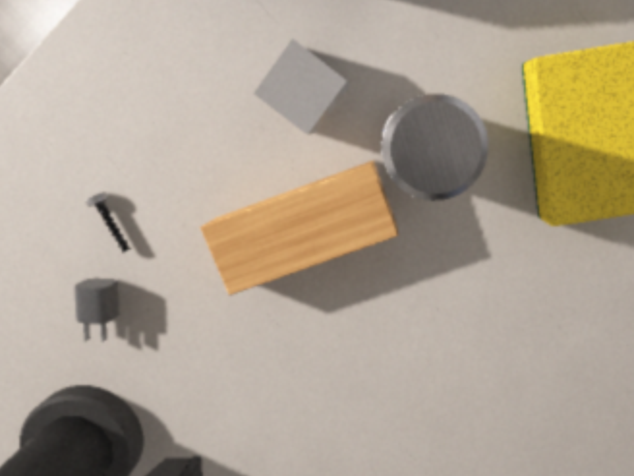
Q1. What's the camera's distance to the sponge @ <590, 134>? Reply in plain English.
A1. Looking through the camera, the sponge @ <590, 134> is about 35.8 cm away.

Q2. What's the camera's distance to the spot at <246, 362>? Reply in plain English.
A2. Looking through the camera, the spot at <246, 362> is about 45.4 cm away.

Q3. What's the camera's distance to the plug @ <95, 304>? Reply in plain English.
A3. Looking through the camera, the plug @ <95, 304> is about 43.0 cm away.

Q4. What's the camera's distance to the block @ <300, 229>? Reply in plain English.
A4. Looking through the camera, the block @ <300, 229> is about 38.6 cm away.

Q5. What's the camera's distance to the bolt @ <107, 217>? Reply in plain English.
A5. Looking through the camera, the bolt @ <107, 217> is about 43.3 cm away.

Q6. What's the camera's distance to the spot at <97, 302>? Reply in plain English.
A6. Looking through the camera, the spot at <97, 302> is about 43.0 cm away.

